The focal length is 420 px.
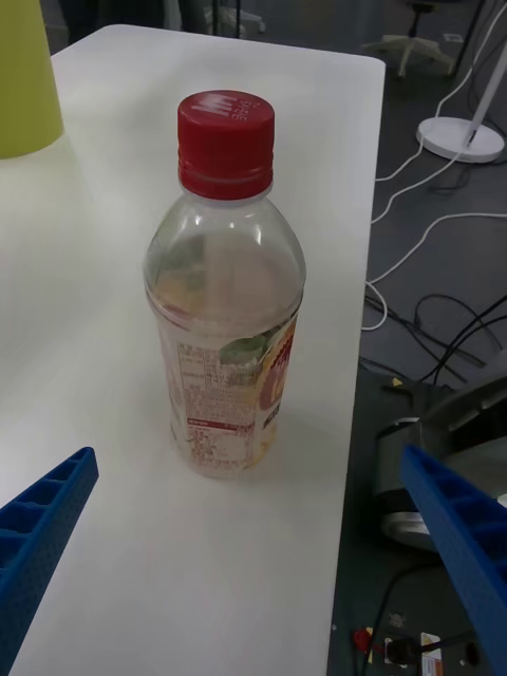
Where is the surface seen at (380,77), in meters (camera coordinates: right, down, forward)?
(0.241, -0.489, 0.767)

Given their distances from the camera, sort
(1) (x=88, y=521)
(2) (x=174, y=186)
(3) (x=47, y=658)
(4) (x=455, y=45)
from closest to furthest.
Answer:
1. (3) (x=47, y=658)
2. (1) (x=88, y=521)
3. (2) (x=174, y=186)
4. (4) (x=455, y=45)

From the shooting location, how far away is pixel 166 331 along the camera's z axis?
16.9cm

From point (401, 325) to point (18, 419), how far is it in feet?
4.196

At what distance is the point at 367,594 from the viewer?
2.221 feet

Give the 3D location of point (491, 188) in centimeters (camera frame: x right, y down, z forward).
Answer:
(114.6, -72.2, 196.3)

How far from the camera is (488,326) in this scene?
138.9 centimetres

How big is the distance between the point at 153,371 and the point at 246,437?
12.0 centimetres

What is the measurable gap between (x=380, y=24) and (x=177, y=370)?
460.5 cm

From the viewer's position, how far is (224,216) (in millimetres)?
137

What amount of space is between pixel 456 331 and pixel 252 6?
4101 mm

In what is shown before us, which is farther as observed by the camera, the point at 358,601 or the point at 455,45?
the point at 455,45

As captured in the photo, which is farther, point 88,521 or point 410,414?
point 410,414

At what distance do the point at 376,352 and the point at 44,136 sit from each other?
1.059 meters

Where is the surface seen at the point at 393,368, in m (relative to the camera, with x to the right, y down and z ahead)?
(0.431, 0.086, 1.260)

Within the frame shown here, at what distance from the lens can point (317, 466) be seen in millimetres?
277

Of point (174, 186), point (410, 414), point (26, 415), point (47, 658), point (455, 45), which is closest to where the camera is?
point (47, 658)

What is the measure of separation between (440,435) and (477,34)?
3971 millimetres

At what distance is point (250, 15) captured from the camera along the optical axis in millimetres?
3575

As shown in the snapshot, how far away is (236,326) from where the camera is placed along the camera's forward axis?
0.509 feet

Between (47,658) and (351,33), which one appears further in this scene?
(351,33)

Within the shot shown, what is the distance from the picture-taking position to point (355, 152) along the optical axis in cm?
56.9

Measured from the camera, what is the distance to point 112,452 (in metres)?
0.275
